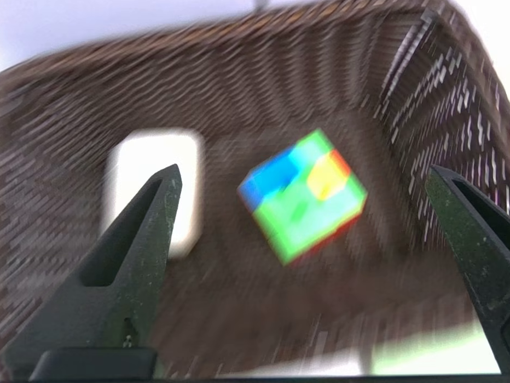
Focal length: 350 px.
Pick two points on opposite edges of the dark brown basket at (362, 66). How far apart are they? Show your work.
True span ≈ 19.6 cm
Opposite edges: (224, 22), (287, 359)
Apparent span = √((287 - 224)² + (359 - 22)²) = 343 px
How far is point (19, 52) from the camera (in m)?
0.233
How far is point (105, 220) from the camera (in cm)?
27.0
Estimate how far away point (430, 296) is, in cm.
18.4
